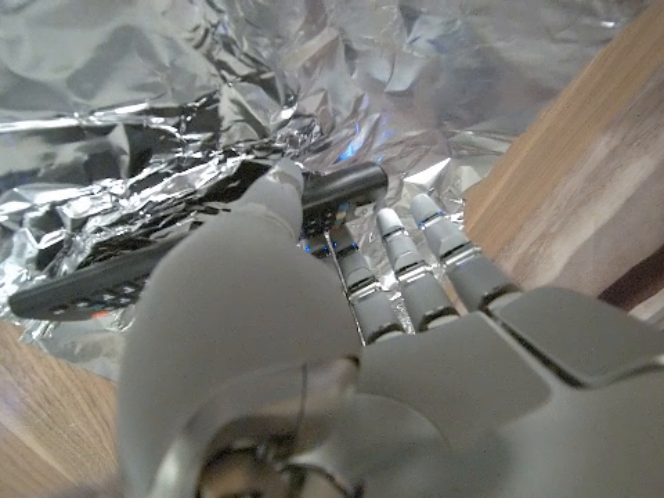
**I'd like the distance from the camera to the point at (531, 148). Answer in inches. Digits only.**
13.1

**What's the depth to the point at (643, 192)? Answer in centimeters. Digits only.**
37.5

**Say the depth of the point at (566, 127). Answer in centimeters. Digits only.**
34.1

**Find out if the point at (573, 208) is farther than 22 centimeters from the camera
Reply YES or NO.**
YES.

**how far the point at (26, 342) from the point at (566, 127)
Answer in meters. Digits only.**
0.491

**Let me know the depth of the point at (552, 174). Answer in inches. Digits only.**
16.5

